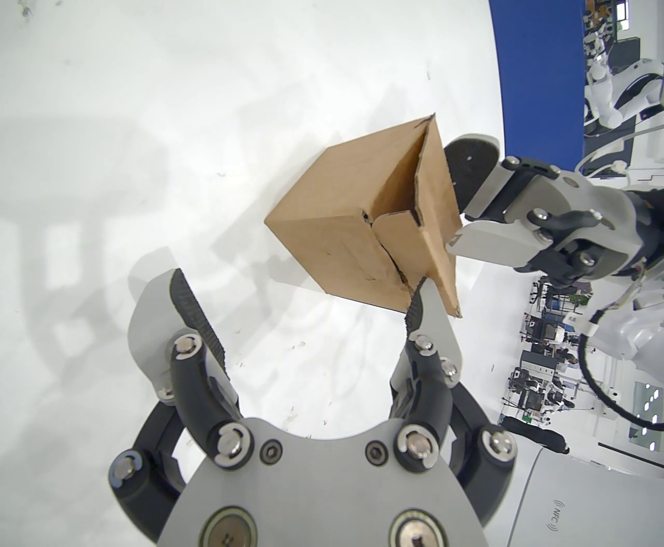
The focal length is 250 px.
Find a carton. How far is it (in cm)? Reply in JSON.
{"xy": [343, 228], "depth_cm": 11.9}
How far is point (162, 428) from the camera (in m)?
0.076
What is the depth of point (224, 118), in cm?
13.3
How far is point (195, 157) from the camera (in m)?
0.126
